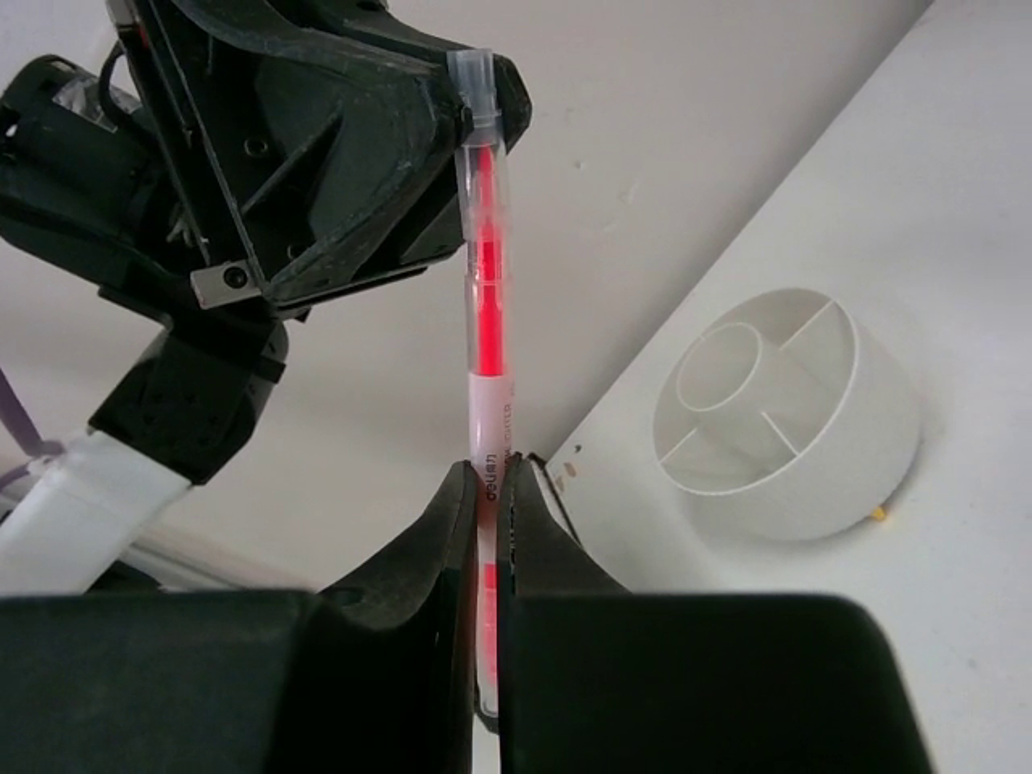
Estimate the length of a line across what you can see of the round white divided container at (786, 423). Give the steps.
Physical size ≈ 14.3 cm
Opposite edges: (697, 339), (870, 513)
Size in pixels = sqrt((870 - 697)^2 + (513 - 339)^2) = 245 px
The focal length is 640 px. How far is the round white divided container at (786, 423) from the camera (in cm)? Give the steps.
Depth = focal length * physical size / size in pixels = 640 * 14.3 / 245 = 37.4 cm
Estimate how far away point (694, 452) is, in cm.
41.2
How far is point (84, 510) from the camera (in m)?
0.304
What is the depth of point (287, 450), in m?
0.673
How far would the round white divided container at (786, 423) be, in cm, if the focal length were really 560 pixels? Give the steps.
Depth = focal length * physical size / size in pixels = 560 * 14.3 / 245 = 32.7 cm
